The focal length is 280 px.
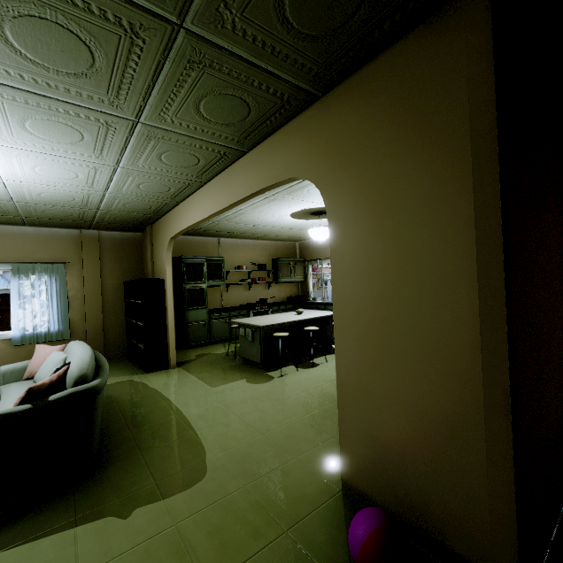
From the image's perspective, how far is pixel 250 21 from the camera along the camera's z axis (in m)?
1.40

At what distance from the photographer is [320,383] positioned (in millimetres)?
4110

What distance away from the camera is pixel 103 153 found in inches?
106

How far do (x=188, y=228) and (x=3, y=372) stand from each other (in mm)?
2813

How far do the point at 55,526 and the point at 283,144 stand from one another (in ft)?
10.4

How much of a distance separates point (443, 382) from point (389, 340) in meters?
0.34

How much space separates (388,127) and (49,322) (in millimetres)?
6732

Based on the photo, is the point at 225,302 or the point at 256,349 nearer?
the point at 256,349

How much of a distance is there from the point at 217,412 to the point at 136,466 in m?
1.04

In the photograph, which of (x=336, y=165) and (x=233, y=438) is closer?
(x=336, y=165)

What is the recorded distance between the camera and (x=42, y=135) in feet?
7.65

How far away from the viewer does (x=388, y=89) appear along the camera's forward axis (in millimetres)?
1624

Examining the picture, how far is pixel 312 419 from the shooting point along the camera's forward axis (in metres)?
3.08

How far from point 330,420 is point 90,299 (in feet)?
18.2

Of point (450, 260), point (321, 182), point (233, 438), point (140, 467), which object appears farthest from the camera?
point (233, 438)

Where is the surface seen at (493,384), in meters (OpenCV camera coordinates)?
(0.96, 0.47, 1.28)

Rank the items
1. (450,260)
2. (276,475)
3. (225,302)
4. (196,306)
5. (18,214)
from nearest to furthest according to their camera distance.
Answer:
(450,260), (276,475), (18,214), (196,306), (225,302)

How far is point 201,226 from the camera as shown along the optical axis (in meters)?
6.19

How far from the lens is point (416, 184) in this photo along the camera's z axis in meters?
1.52

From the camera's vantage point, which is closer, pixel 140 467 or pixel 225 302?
pixel 140 467

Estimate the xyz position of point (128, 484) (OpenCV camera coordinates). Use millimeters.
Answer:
(-1180, 1568, 2187)

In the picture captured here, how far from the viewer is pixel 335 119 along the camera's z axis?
1933 millimetres

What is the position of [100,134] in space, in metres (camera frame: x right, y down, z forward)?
(-1.50, -1.22, 2.35)
